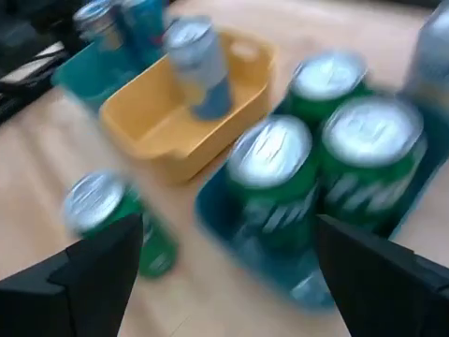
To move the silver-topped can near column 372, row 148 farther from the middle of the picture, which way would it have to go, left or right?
Right
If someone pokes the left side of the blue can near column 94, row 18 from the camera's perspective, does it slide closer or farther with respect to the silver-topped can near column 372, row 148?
Closer
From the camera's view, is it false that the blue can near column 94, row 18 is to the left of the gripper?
No
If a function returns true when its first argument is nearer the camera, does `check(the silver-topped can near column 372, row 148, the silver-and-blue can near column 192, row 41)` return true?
Yes
